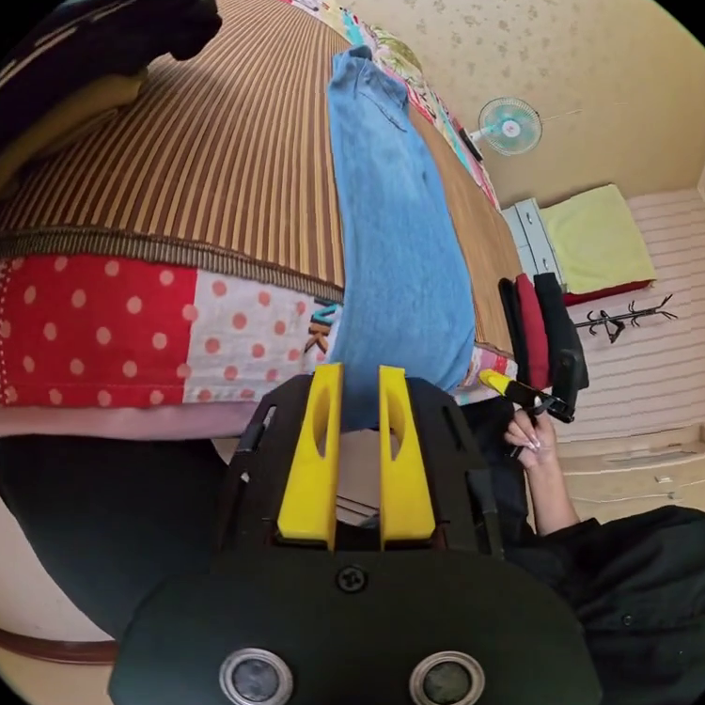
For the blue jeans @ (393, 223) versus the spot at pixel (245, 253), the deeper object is the blue jeans @ (393, 223).
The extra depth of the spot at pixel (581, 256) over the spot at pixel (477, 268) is 1228 mm.
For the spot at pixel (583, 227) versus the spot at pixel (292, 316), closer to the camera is the spot at pixel (292, 316).
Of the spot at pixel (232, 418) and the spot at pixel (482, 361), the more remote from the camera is the spot at pixel (482, 361).
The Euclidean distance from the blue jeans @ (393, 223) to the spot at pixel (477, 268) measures 440 mm.
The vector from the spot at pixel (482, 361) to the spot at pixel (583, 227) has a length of 2711 mm.
